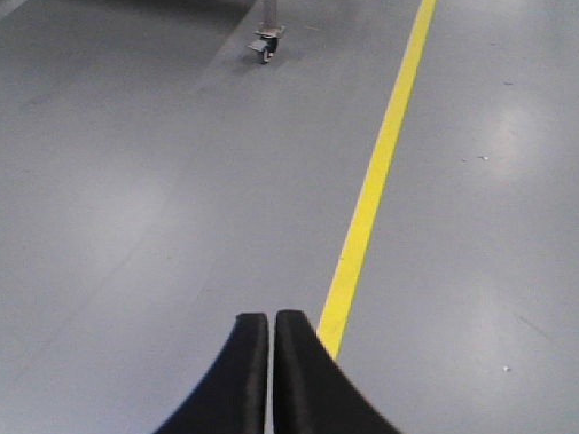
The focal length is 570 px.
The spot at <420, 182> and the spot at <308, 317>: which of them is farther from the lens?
spot at <420, 182>
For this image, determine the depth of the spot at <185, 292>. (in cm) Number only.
131
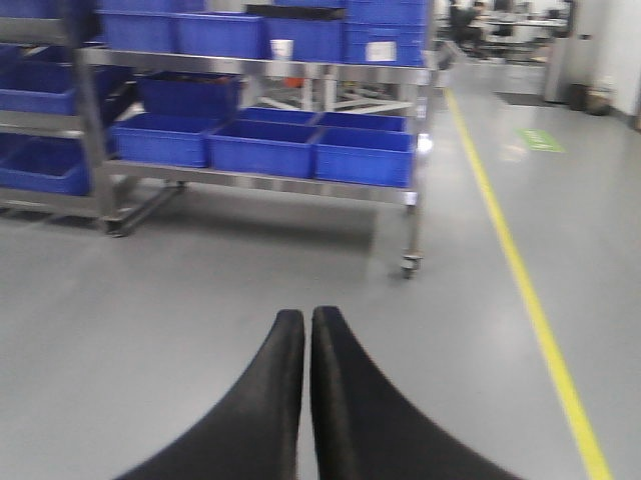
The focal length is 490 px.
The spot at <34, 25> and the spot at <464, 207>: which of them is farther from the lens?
spot at <464, 207>
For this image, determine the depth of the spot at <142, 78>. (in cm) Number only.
240
